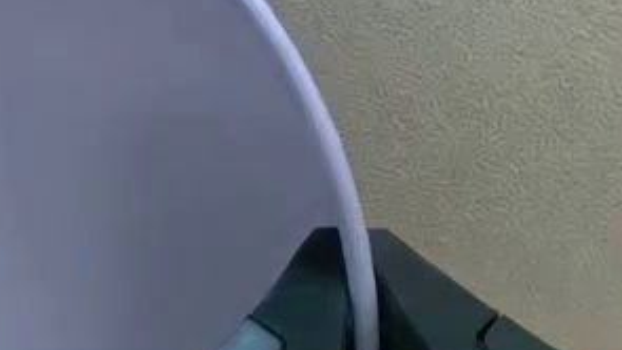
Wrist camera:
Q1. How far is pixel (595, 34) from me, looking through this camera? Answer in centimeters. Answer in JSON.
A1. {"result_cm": 16.8}

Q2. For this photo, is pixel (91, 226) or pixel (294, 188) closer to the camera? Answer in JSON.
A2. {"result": "pixel (294, 188)"}

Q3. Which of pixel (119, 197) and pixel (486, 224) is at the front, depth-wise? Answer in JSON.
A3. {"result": "pixel (119, 197)"}

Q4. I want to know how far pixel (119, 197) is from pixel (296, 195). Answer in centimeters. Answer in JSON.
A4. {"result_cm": 3.7}

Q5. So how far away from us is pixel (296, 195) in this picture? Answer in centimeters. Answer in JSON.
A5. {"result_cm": 10.7}

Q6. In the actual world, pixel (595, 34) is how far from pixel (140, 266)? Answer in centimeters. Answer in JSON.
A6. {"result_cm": 12.0}

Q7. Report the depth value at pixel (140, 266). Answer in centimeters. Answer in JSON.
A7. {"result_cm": 12.7}

